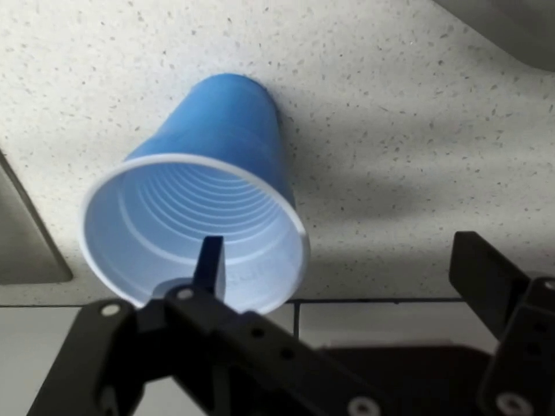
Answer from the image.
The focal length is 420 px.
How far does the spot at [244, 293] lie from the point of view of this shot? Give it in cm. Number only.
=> 19.9
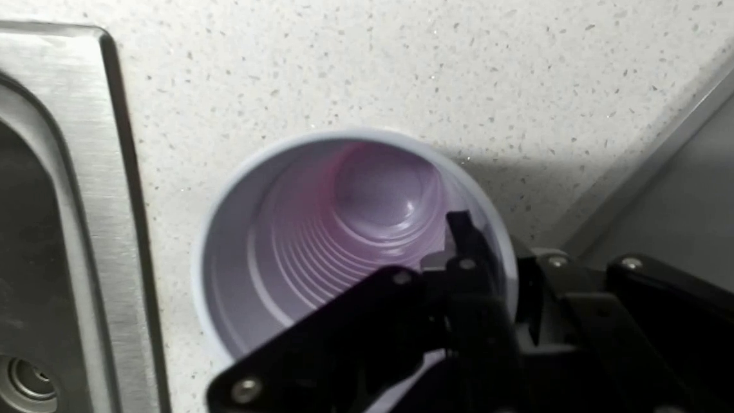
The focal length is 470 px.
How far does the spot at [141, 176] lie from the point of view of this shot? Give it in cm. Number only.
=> 25.4
